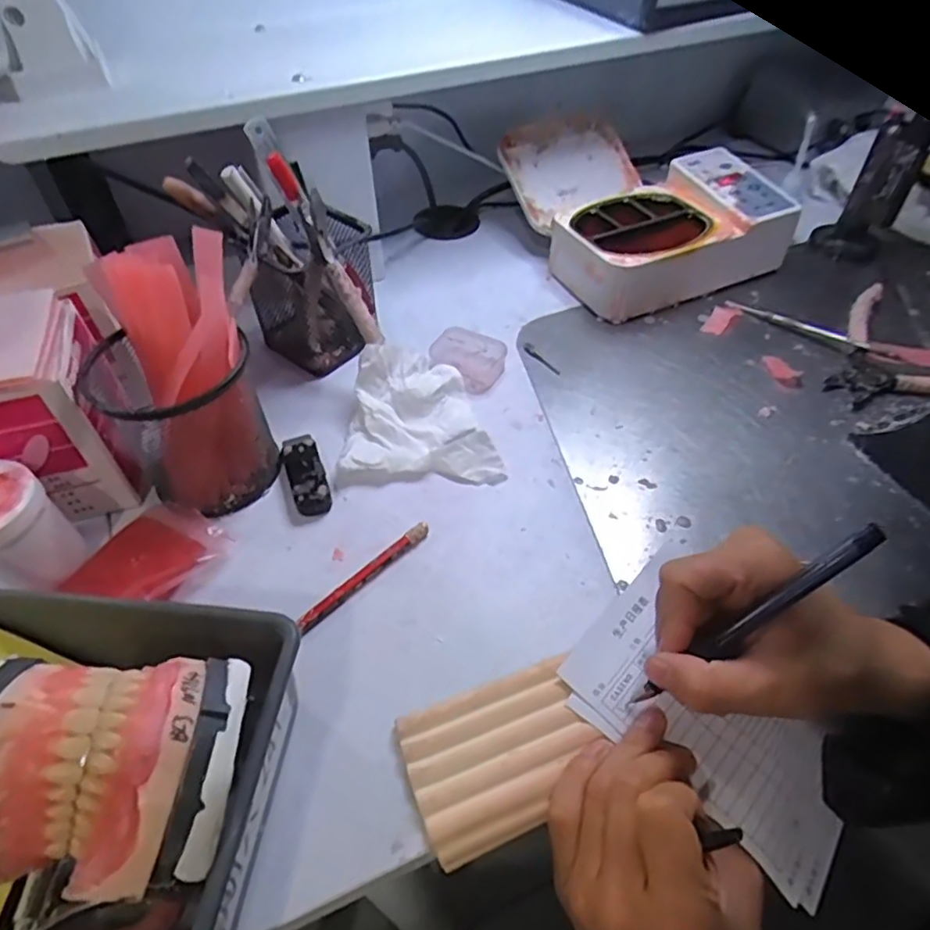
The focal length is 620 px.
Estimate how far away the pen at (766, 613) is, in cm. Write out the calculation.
Edges: (630, 701), (886, 538)
Physical span parallel to the image plane ≈ 13.3 cm
Span in the image = √((886 − 630)² + (701 − 538)²) = 303 px
Distance from the camera = focal length × physical span / span in the image = 620 × 13.3 / 303 = 27.2 cm
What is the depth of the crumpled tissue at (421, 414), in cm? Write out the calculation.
Edges: (336, 466), (504, 466)
Physical span parallel to the image plane ≈ 11.8 cm
Span in the image = 504 − 336 = 168 px
Distance from the camera = focal length × physical span / span in the image = 620 × 11.8 / 168 = 43.5 cm
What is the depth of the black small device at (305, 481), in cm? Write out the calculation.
Edges: (294, 438), (319, 516)
Physical span parallel to the image plane ≈ 5.4 cm
Span in the image = √((319 − 294)² + (516 − 438)²) = 82 px
Distance from the camera = focal length × physical span / span in the image = 620 × 5.4 / 82 = 40.8 cm
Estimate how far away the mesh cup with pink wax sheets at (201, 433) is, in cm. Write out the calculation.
Edges: (76, 393), (256, 393)
Physical span parallel to the image plane ≈ 10.8 cm
Span in the image = 256 − 76 = 180 px
Distance from the camera = focal length × physical span / span in the image = 620 × 10.8 / 180 = 37.2 cm
